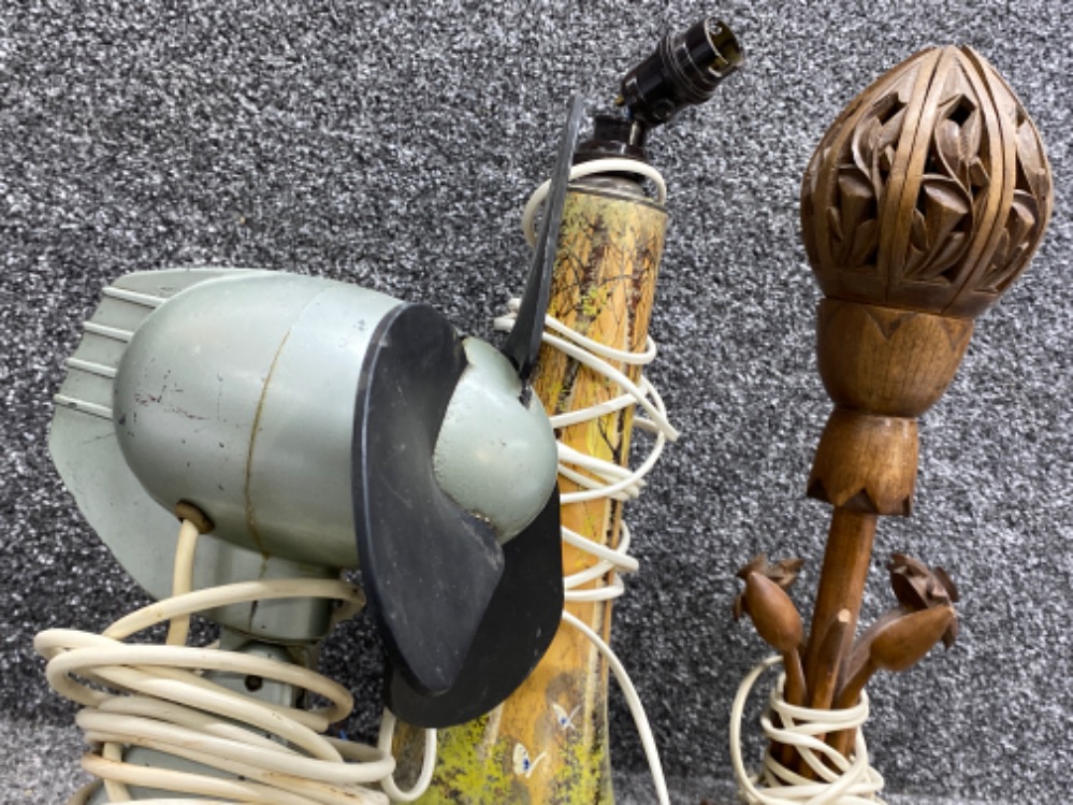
### Which of the coiled white cable @ [806, 746] or the black plastic fan blade @ [412, 507] is the shorter distance from the camera?
The black plastic fan blade.

### Which of the surface at [778, 322] or the carved wooden lamp @ [905, 295] is the shorter distance from the camera?
The carved wooden lamp @ [905, 295].

### Which of the surface at [288, 345] or the surface at [874, 350] is the shorter distance from the camera?
The surface at [288, 345].

### What's the distance to the surface at [419, 502] from the camera position?
Around 53.2 cm.

### Kindly provide the distance between the carved wooden lamp @ [905, 295] and the black plastic fan blade @ [412, 507].
Around 26.4 cm.

